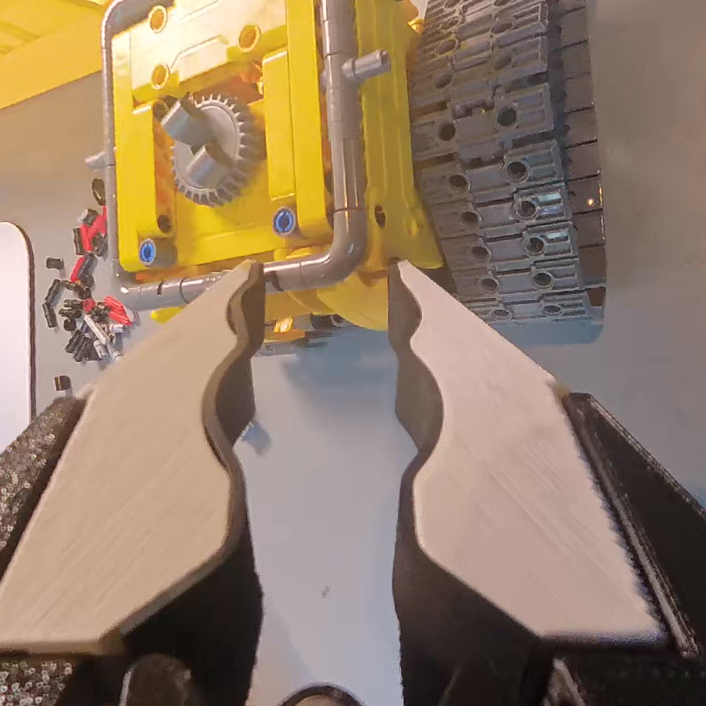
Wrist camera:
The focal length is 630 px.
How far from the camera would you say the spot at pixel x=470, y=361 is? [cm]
It's 10.4 centimetres away.
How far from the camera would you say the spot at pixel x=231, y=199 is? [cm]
It's 16.3 centimetres away.
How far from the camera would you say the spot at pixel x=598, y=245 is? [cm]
It's 19.9 centimetres away.
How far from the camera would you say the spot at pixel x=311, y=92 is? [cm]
It's 14.5 centimetres away.
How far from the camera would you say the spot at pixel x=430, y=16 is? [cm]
It's 18.3 centimetres away.
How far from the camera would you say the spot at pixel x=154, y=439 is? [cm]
It's 8.7 centimetres away.
